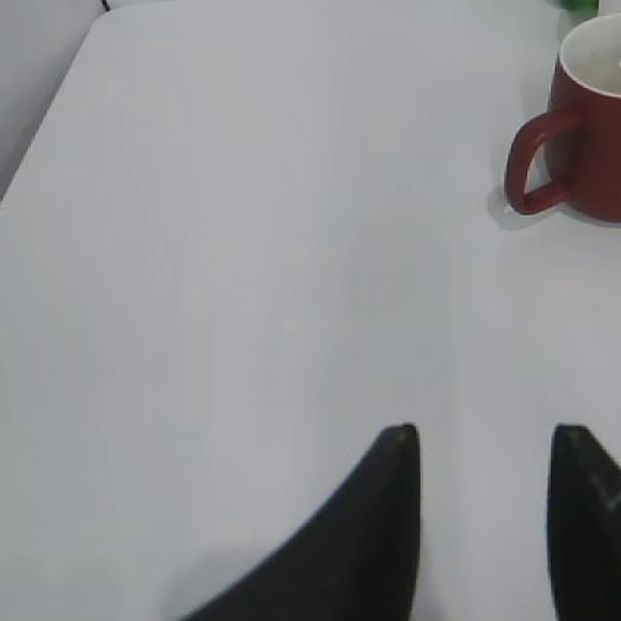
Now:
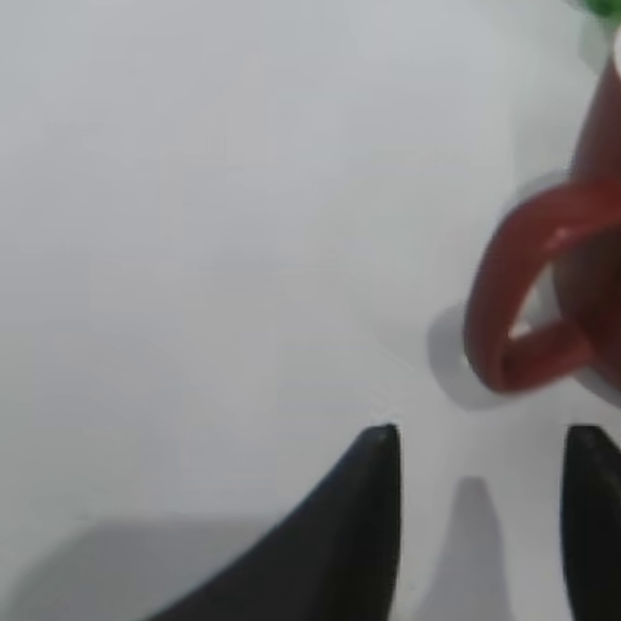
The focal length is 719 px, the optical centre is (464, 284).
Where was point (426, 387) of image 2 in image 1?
[490, 223]
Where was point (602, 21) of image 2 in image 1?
[569, 12]
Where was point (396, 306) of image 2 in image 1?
[469, 190]
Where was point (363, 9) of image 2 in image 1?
[417, 23]
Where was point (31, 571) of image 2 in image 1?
[335, 304]
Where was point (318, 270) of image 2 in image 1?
[425, 177]
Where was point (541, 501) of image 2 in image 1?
[548, 261]
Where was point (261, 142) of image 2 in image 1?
[377, 115]
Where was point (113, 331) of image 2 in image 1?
[333, 214]
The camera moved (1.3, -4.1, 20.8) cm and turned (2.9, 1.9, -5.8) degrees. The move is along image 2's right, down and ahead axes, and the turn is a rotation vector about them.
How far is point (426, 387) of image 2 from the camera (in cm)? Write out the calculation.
In image 1: (490, 223)
Lens distortion: small
Corrected for the turn = (490, 223) rotated by (-2.9, -1.9, 5.8) degrees = (470, 261)
Shift in y = 261 - 387 = -126 px
Pixels from centre = 261 - 284 = -23 px
Depth = (focal length × move down - pixels from centre × move ahead) / shift = (719 × (-4.1) - (-23) × 20.8) / (-126) = (-2947.9 - (-478.4)) / (-126) = -2469.5 / (-126) = 19.6 cm
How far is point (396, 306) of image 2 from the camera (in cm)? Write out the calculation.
In image 1: (469, 190)
Lens distortion: small
Corrected for the turn = (469, 190) rotated by (-2.9, -1.9, 5.8) degrees = (453, 227)
Shift in y = 227 - 306 = -79 px
Pixels from centre = 227 - 284 = -57 px
Depth = (focal length × move down - pixels from centre × move ahead) / shift = (719 × (-4.1) - (-57) × 20.8) / (-79) = (-2947.9 - (-1185.6)) / (-79) = -1762.3 / (-79) = 22.3 cm
